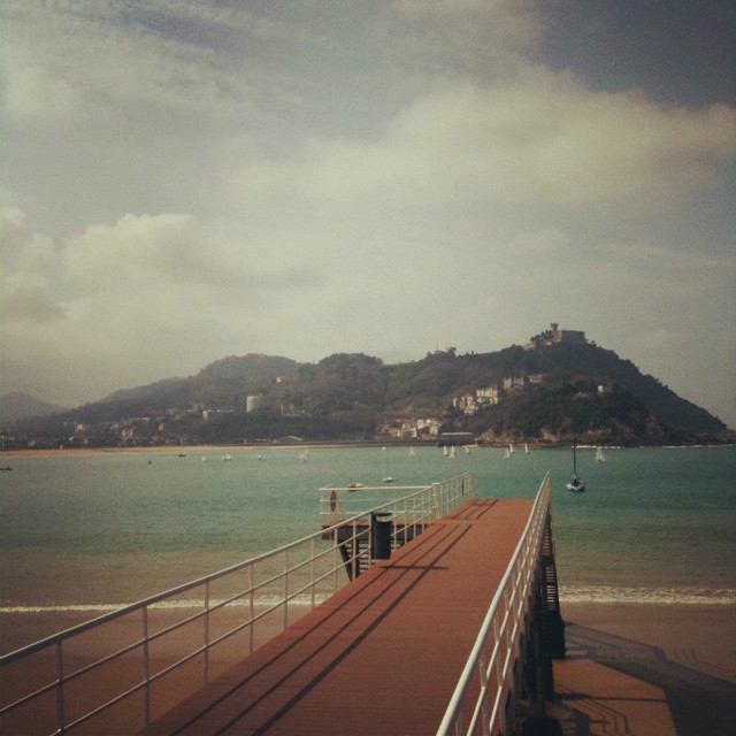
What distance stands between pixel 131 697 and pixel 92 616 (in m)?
8.66

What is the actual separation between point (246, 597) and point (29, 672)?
9.89 metres

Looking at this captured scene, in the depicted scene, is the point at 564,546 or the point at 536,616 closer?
the point at 536,616

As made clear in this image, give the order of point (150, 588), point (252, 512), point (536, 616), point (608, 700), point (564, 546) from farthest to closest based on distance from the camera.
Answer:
point (252, 512)
point (564, 546)
point (150, 588)
point (608, 700)
point (536, 616)

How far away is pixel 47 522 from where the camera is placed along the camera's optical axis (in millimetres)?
62656

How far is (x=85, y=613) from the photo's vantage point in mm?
26016

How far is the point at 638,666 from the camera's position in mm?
18766

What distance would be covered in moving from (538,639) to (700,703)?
215 inches

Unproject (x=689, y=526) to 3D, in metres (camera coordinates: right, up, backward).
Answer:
(22.69, -11.16, -50.91)

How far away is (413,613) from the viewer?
914 cm

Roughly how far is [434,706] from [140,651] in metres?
17.6

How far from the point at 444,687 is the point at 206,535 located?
152 ft

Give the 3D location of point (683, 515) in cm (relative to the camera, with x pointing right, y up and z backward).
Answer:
(2531, -1185, -5781)

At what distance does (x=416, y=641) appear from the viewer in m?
7.81

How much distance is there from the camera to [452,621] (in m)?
8.68

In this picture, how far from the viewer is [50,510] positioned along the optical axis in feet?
244

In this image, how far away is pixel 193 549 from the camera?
43281mm

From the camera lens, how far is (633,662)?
1909cm

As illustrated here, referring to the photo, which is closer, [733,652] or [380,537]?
[380,537]

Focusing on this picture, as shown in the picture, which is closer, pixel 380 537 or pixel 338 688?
pixel 338 688

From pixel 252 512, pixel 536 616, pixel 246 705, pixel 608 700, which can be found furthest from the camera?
pixel 252 512

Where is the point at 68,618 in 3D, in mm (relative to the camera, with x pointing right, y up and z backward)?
(-10594, -8845, -25500)

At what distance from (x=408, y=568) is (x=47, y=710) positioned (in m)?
9.97
